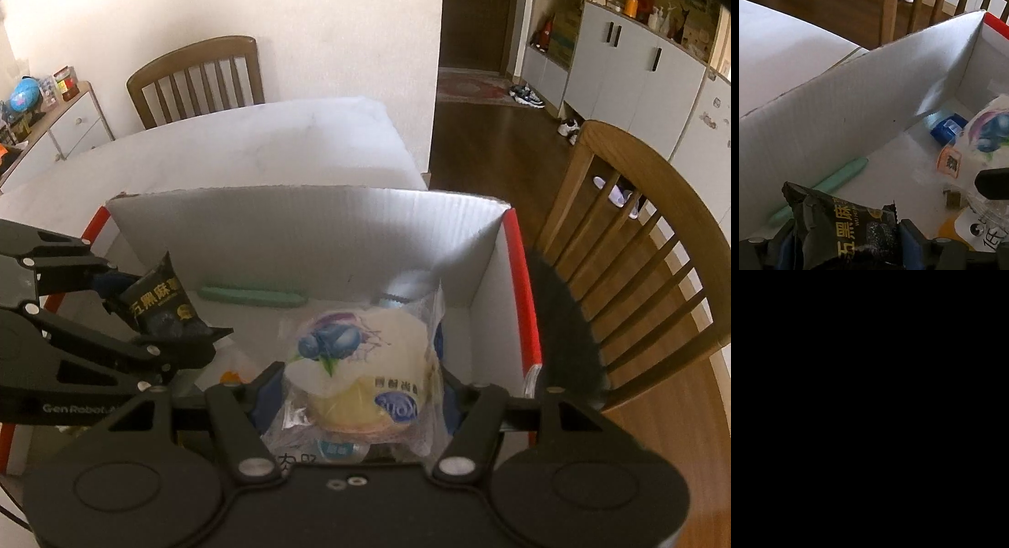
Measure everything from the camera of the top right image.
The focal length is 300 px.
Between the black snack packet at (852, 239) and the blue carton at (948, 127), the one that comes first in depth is the black snack packet.
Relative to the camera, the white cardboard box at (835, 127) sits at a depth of 20cm.
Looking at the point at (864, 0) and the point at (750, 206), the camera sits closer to the point at (750, 206).
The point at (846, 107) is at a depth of 19cm.
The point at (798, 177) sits 20cm from the camera.
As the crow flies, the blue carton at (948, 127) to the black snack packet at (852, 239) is 17cm.
